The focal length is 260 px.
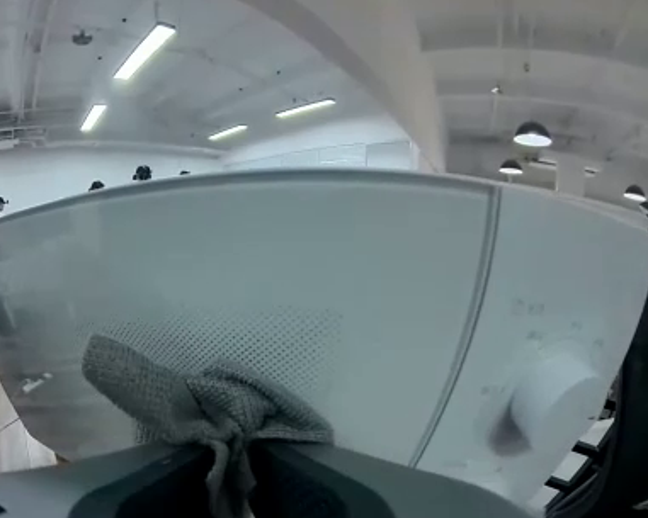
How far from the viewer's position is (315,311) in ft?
0.266

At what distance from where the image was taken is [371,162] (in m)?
5.110

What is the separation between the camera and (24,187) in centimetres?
264.2

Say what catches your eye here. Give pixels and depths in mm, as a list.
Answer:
- boxy white microwave (381, 299): 80 mm
- crumpled grey cloth (204, 393): 84 mm

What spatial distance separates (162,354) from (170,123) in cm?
631.7

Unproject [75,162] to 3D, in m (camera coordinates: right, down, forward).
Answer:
(-4.521, -2.159, 3.400)

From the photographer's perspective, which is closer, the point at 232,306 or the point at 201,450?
the point at 201,450

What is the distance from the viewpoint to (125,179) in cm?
420.2

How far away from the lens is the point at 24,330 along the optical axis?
0.085 m

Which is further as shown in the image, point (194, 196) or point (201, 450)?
point (194, 196)

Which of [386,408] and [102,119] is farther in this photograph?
[102,119]

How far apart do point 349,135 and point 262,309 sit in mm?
5622

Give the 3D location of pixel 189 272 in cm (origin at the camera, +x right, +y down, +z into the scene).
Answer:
(-5.3, 0.4, 9.3)

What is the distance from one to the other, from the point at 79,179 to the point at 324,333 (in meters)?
5.920

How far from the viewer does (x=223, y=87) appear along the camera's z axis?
404.6cm

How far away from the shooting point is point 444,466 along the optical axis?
9.4 cm

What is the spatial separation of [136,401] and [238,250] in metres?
0.072

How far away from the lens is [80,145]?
3.438m
